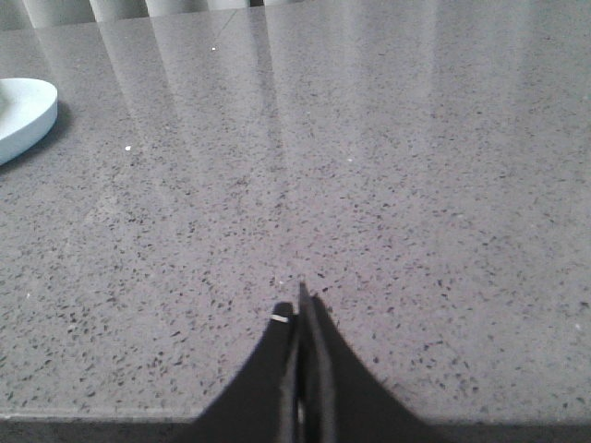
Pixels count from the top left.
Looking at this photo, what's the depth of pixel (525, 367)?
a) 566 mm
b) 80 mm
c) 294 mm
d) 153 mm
d
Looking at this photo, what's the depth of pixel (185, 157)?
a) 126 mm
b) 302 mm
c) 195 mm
b
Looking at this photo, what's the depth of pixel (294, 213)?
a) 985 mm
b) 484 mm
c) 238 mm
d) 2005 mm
c
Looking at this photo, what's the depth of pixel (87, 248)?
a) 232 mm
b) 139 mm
a
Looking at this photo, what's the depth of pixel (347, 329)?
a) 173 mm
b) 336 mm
a
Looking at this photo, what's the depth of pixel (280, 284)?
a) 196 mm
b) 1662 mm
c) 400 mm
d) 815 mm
a
